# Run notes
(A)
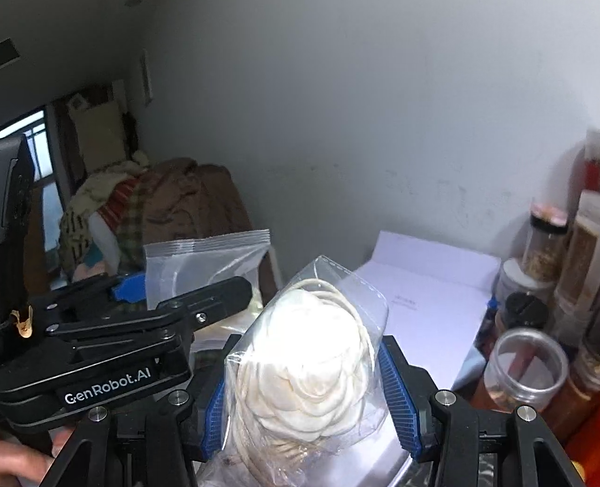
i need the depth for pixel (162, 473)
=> about 43 mm
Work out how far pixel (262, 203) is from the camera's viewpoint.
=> about 872 mm
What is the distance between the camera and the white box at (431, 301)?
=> about 363 mm
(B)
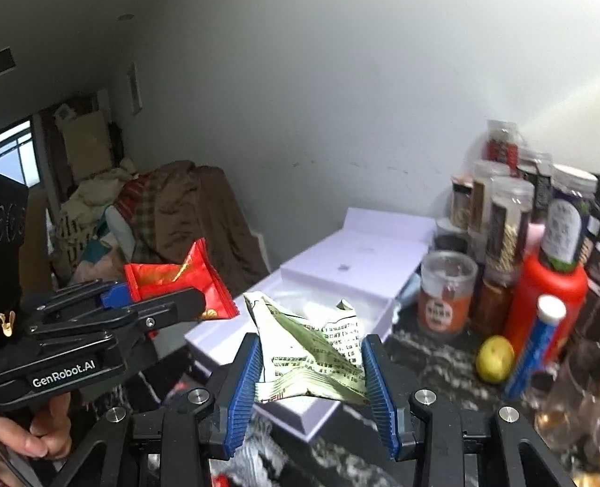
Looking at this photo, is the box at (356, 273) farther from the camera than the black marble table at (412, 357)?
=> yes
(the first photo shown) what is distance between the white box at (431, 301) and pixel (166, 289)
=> about 334 mm
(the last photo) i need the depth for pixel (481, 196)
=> about 358 mm
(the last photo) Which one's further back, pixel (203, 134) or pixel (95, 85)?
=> pixel (95, 85)
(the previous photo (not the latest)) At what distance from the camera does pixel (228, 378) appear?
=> about 93 mm
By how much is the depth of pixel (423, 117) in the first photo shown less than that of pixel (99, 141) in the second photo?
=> 1886 mm
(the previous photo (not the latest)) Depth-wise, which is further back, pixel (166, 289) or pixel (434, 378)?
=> pixel (434, 378)
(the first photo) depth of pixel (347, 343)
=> about 107 mm
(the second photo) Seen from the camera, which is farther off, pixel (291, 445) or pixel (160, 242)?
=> pixel (160, 242)
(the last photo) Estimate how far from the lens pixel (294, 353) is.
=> about 110 mm
